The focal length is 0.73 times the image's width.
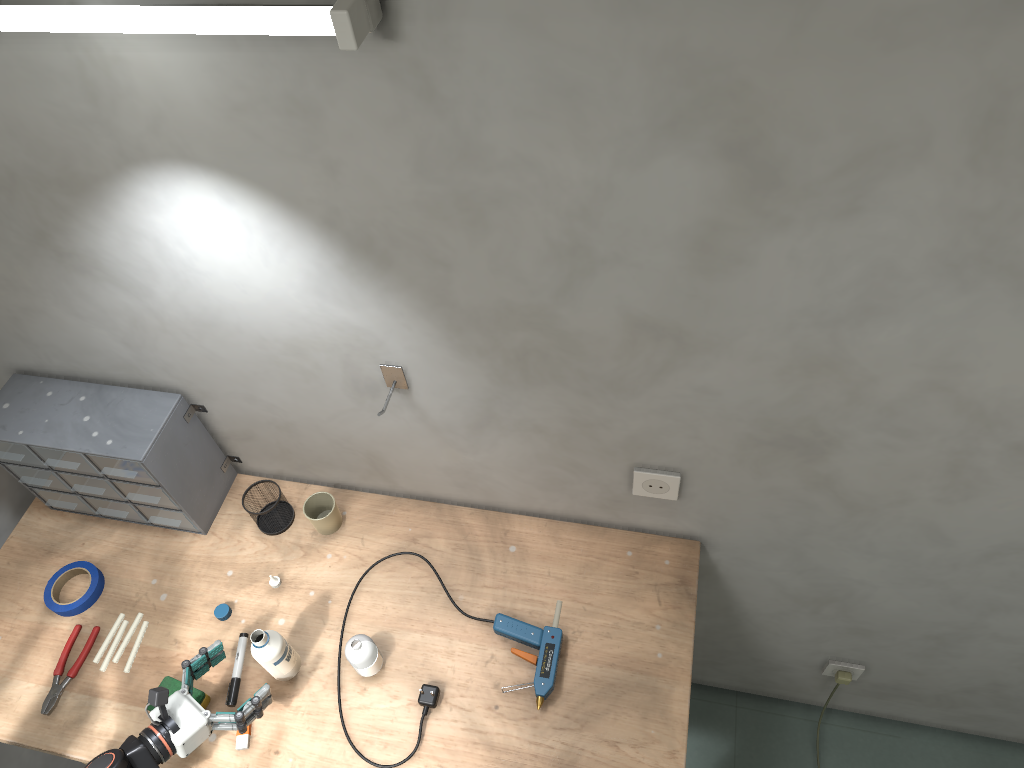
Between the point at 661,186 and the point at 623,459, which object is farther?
the point at 623,459

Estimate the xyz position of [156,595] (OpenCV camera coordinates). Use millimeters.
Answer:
(-736, 438, 1557)

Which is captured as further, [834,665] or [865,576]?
[834,665]

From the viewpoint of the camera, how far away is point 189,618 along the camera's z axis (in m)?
1.518

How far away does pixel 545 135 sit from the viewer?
864 mm

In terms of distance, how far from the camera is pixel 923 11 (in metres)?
0.680

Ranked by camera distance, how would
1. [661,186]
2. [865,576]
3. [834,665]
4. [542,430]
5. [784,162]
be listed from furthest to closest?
[834,665]
[865,576]
[542,430]
[661,186]
[784,162]

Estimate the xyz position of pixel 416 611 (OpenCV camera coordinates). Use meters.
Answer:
(-0.188, 0.449, 1.482)

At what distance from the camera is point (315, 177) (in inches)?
38.87

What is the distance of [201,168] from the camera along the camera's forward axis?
3.340 ft

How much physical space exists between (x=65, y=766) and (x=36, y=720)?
2.644ft

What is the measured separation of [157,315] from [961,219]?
1216mm

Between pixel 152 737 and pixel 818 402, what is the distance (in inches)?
45.88

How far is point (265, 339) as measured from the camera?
1.298 metres

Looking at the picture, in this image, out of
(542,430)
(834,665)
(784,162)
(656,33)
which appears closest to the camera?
(656,33)

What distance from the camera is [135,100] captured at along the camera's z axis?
37.44 inches

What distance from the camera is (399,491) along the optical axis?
1638 millimetres

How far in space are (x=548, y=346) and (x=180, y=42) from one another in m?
0.623

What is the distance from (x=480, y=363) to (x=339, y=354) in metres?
0.253

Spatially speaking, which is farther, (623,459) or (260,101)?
(623,459)

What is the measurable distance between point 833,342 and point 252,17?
0.808m

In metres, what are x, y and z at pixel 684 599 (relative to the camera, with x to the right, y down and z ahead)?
(0.332, 0.415, 1.446)

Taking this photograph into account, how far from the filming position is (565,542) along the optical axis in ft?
5.068
